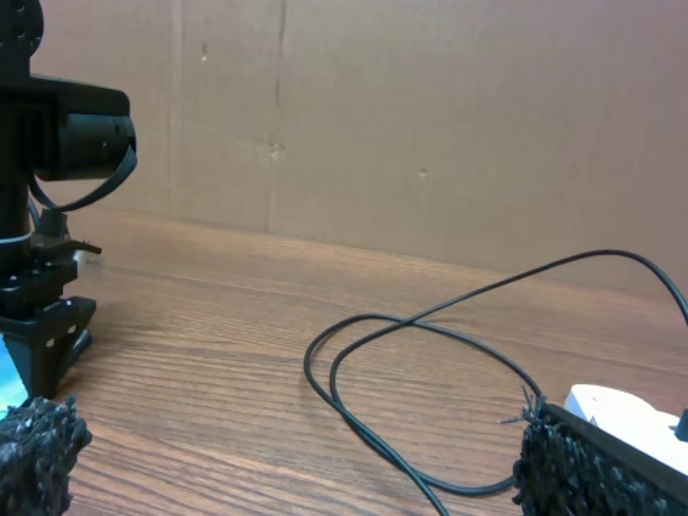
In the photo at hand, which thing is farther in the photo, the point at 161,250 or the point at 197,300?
the point at 161,250

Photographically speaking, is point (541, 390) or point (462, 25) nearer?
point (541, 390)

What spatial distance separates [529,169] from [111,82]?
1.767 ft

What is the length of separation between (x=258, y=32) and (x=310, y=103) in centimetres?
10.2

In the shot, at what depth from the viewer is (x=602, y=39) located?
512mm

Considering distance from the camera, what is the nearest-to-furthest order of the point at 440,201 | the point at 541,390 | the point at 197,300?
the point at 541,390, the point at 197,300, the point at 440,201

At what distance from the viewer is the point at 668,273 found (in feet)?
1.98

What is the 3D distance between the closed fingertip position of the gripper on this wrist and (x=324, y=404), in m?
0.28

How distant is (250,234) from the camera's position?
627mm

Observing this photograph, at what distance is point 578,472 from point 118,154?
0.33 m

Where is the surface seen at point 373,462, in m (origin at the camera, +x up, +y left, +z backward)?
(-0.138, -0.019, -0.317)

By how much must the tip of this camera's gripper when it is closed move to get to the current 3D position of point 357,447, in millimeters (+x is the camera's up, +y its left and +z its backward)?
(-98, -17, -232)

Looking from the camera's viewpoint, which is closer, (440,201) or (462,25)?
(462,25)

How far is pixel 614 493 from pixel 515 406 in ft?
1.11

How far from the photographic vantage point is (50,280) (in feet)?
0.95

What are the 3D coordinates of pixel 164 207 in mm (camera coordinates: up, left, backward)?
(72, 256, -640)

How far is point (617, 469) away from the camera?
2.90 inches

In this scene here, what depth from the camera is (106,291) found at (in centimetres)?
45.9

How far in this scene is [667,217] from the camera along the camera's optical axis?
0.58 m

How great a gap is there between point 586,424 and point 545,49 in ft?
1.75

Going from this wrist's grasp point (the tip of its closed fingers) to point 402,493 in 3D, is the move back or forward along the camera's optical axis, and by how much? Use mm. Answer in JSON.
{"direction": "forward", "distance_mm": 205}

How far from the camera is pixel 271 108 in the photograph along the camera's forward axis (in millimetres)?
575

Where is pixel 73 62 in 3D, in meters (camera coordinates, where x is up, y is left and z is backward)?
(0.256, 0.353, -0.574)

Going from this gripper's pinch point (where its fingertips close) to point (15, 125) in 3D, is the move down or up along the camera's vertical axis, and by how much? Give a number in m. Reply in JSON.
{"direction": "up", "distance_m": 0.114}

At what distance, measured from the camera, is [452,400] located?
1.257 ft

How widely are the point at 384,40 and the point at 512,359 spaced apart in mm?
369

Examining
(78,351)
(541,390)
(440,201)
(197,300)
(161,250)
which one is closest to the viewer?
(78,351)
